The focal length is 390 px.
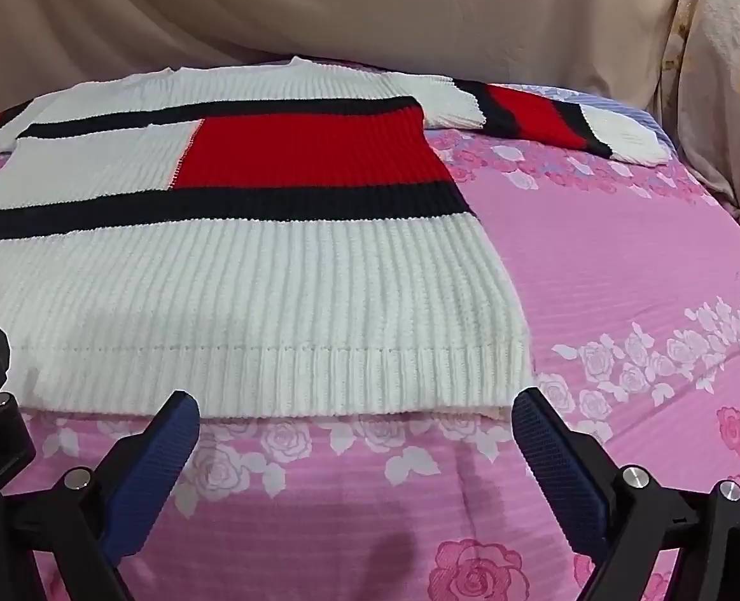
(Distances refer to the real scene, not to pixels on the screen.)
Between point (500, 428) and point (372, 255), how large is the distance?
0.420ft

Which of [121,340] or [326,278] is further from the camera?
[326,278]

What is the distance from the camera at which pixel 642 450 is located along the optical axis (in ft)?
0.54

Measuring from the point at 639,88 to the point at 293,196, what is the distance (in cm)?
69.3

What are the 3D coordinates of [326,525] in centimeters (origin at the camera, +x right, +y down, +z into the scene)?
(-1.8, 9.4, 14.6)

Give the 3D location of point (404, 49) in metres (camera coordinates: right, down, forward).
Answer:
(0.056, -0.380, 0.515)

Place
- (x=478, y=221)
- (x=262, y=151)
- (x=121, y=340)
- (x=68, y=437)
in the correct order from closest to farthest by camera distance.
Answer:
1. (x=68, y=437)
2. (x=121, y=340)
3. (x=478, y=221)
4. (x=262, y=151)

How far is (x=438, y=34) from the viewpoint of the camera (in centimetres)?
49.6

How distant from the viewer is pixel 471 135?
1.292 ft

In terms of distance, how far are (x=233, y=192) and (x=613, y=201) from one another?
0.36 m

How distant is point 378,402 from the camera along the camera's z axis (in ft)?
0.59

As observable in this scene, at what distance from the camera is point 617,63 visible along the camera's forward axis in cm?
50.7

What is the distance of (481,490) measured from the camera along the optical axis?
0.16 meters

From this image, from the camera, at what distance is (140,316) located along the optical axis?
0.20m

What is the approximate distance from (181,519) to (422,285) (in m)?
0.18

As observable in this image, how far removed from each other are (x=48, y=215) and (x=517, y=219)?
370 millimetres

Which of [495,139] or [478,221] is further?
[495,139]

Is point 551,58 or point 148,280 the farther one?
point 551,58

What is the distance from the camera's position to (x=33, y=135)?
31.4 centimetres

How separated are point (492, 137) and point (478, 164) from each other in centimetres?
9.6

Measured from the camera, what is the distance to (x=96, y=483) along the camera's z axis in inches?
2.41

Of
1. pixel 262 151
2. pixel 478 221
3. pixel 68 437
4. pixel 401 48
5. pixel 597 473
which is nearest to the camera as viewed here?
pixel 597 473

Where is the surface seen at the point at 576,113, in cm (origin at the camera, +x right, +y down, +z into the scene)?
(31.2, -27.7, 49.0)
